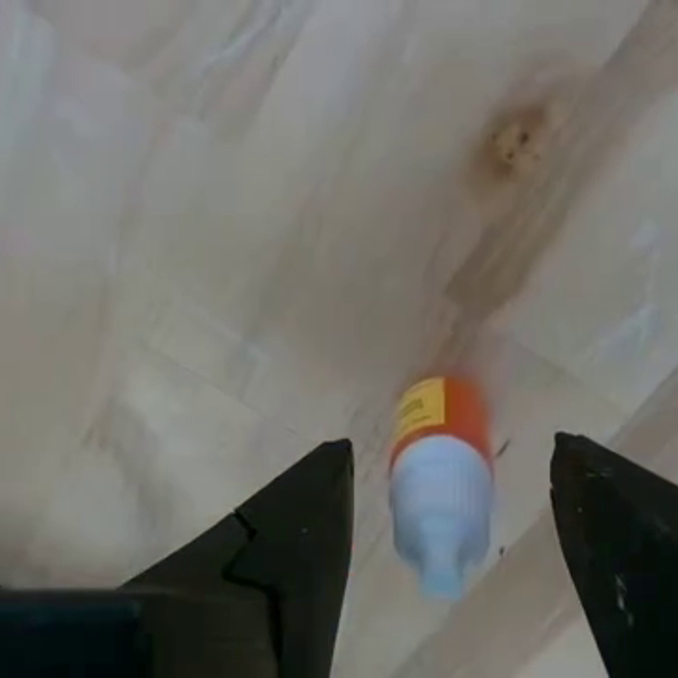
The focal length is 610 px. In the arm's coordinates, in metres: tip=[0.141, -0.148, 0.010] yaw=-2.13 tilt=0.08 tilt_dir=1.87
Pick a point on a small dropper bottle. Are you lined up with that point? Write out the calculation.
Small dropper bottle: at (441, 479)
Spot straight below the gripper: (447, 451)
Error right in the picture ≈ -0.001 m
Error up in the picture ≈ 0.002 m
Picture right, in the arm's axes = (cos(yaw), sin(yaw)) = (cos(-2.13), sin(-2.13)) = (-0.531, -0.848)
Picture up, in the arm's axes = (-sin(yaw), cos(yaw)) = (0.848, -0.531)
Move = error right × picture right + error up × picture up = -0.001 × (-0.531, -0.848) + 0.002 × (0.848, -0.531) = (0.002, 0.000) m
Target = tip + move = (0.141, -0.148) + (0.002, 0.000) = (0.143, -0.148) m
Length of the move = √(0.002² + 0.000²) = 0.002 m
Lined up (within 0.02 m)? 0.002 < 0.02, so yes
